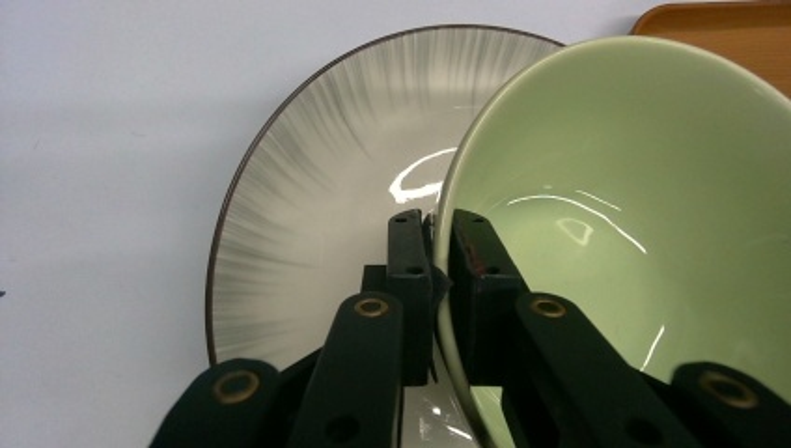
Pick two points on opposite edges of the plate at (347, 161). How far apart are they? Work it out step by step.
True size ~ 12.9 cm
Opposite edges: (207, 338), (463, 27)
Size in pixels = sqrt((463 - 207)**2 + (338 - 27)**2) = 403 px
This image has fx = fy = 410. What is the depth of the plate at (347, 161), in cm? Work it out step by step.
Depth = focal length * true size / size in pixels = 410 * 12.9 / 403 = 13.1 cm
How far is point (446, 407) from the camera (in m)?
0.122
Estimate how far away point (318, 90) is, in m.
0.127
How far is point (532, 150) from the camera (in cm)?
11.8
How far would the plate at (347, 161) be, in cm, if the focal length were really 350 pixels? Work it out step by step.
Depth = focal length * true size / size in pixels = 350 * 12.9 / 403 = 11.2 cm
